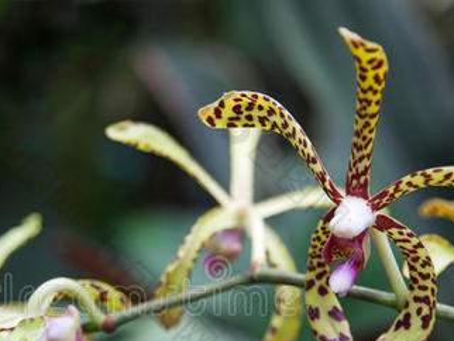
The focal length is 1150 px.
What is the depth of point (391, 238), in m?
0.190
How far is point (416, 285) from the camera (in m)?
0.186
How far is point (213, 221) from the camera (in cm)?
22.1
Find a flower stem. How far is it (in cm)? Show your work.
Location: (391, 267)
Edge pixels: (372, 228), (403, 305)
Size in the image = √((403 - 372)² + (305 - 228)²) = 83 px
True size ≈ 1.3 cm
Depth = focal length · true size / size in the image = 1150 · 1.3 / 83 = 18.0 cm
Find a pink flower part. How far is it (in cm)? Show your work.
Location: (348, 264)
Edge pixels: (336, 292), (364, 231)
Size in the image = √((364 - 336)² + (292 - 231)²) = 67 px
True size ≈ 1.1 cm
Depth = focal length · true size / size in the image = 1150 · 1.1 / 67 = 18.9 cm
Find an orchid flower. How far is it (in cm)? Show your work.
Location: (365, 209)
Edge pixels: (340, 28), (427, 336)
Size in the image = √((427 - 340)² + (336 - 28)²) = 320 px
True size ≈ 5.2 cm
Depth = focal length · true size / size in the image = 1150 · 5.2 / 320 = 18.7 cm
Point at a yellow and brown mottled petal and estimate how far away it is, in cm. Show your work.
Location: (364, 109)
Edge pixels: (361, 197), (367, 41)
Size in the image = √((367 - 361)² + (197 - 41)²) = 156 px
True size ≈ 2.5 cm
Depth = focal length · true size / size in the image = 1150 · 2.5 / 156 = 18.4 cm
